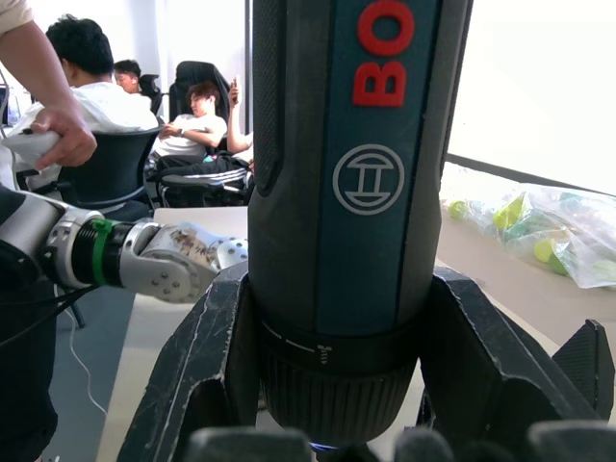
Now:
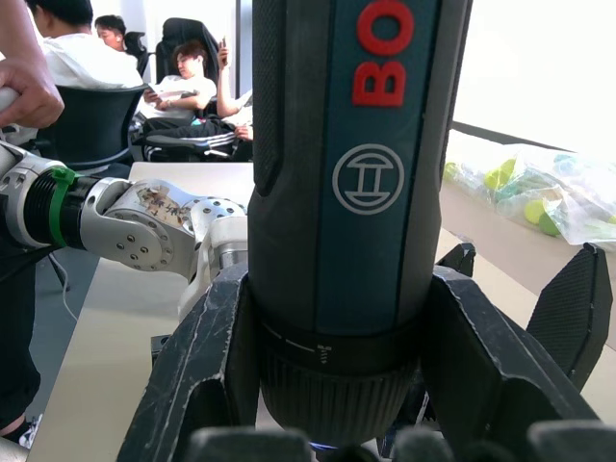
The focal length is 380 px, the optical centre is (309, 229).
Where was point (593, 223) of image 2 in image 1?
[601, 264]
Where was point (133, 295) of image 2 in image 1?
hidden
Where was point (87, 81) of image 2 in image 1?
[107, 125]
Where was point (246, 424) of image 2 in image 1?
on the gripper
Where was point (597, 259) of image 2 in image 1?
[598, 335]
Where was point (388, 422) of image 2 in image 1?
on the gripper
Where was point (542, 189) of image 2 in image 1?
[550, 230]
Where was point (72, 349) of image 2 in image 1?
[114, 403]
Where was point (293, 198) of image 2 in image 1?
on the gripper
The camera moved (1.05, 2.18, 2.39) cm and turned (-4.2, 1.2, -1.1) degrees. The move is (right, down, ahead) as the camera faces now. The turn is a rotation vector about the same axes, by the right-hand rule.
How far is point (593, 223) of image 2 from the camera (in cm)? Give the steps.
In image 1: (601, 264)
Lens distortion: small
Corrected for the turn = (601, 264) rotated by (4.2, -1.2, 1.1) degrees = (587, 241)
Parallax in y = 241 − 223 = 18 px
Pixels from centre = 241 − 229 = 12 px
Depth = (focal length × move down − pixels from centre × move ahead) / parallax = (380 × 2.18 − 12 × 2.39) / 18 = (828.4 − 28.68) / 18 = 799.72 / 18 = 44.4 cm
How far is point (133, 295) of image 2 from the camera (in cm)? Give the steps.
In image 1: hidden, so can't triangulate
Estimated depth ≈ 30.8 cm
